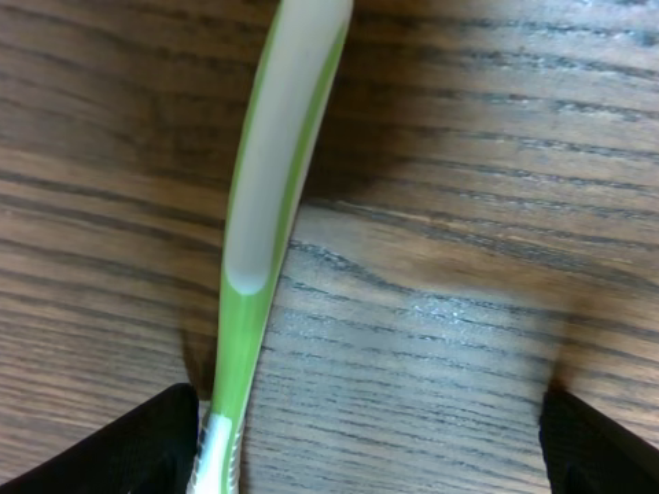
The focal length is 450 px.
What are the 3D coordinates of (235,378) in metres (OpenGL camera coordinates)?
(-0.019, -0.026, -0.092)

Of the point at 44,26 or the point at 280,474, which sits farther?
the point at 280,474

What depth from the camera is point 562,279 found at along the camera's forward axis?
75 mm

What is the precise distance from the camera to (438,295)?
80 mm

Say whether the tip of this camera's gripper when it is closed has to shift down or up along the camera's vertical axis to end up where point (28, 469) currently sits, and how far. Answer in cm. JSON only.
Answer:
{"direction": "down", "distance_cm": 2.6}

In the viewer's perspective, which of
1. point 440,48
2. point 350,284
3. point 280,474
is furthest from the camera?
point 280,474

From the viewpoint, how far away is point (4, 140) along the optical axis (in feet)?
0.257

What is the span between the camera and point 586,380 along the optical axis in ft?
0.279

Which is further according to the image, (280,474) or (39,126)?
(280,474)

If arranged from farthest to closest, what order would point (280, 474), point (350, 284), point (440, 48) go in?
point (280, 474) → point (350, 284) → point (440, 48)

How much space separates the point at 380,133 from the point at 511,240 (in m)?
0.029

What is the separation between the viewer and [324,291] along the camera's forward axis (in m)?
0.084

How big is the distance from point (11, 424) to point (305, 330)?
0.274 feet

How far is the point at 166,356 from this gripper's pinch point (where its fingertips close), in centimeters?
4.4

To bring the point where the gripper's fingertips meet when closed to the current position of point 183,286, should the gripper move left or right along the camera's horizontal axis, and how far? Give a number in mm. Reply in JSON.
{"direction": "left", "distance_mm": 36}

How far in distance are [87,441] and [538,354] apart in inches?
3.12

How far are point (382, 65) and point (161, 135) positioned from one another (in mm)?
37

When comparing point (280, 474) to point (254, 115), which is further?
point (280, 474)

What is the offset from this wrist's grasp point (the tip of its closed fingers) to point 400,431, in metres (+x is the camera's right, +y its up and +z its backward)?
(0.008, -0.008, -0.005)

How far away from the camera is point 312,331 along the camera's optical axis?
0.089m

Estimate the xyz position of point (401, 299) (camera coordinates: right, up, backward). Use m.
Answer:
(0.014, -0.010, -0.082)

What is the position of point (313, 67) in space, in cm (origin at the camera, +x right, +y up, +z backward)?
(-0.2, 2.4, -6.1)

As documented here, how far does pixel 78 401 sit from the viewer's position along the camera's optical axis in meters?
0.109

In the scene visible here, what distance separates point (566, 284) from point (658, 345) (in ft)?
0.079

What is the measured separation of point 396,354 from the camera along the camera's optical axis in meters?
0.089

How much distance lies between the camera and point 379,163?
0.231 feet

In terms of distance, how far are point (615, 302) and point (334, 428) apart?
0.214 ft
